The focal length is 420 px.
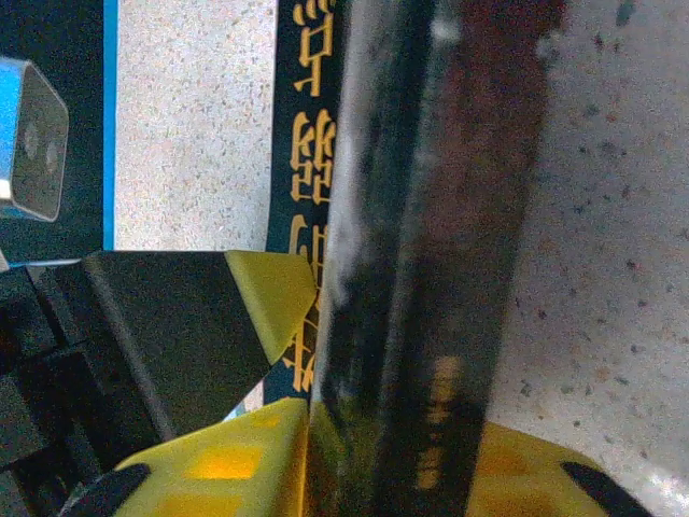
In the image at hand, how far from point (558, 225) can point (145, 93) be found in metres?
0.316

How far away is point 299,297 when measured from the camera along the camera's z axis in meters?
0.134

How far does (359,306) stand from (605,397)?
0.077 m

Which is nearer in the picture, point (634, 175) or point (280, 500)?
point (280, 500)

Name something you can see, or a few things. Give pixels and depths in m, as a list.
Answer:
- black glossy book (431, 215): 0.043 m

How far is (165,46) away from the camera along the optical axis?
27.9 cm

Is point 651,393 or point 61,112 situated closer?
point 651,393

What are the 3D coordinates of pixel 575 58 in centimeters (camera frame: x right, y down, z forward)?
(5.2, -4.7, 9.5)

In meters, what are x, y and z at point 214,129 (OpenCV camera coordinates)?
(-0.073, -0.074, 0.234)

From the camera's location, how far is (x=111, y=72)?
42.8 cm

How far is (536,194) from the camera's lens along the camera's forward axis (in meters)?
0.104

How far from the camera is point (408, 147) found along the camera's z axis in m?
0.044

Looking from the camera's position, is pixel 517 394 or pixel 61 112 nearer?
pixel 517 394

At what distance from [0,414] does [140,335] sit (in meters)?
0.032

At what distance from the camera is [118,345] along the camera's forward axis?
0.111 meters

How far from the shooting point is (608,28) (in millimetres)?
90

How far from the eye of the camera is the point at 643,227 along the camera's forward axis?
8.8 cm

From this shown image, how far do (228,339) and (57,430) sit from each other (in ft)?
0.146
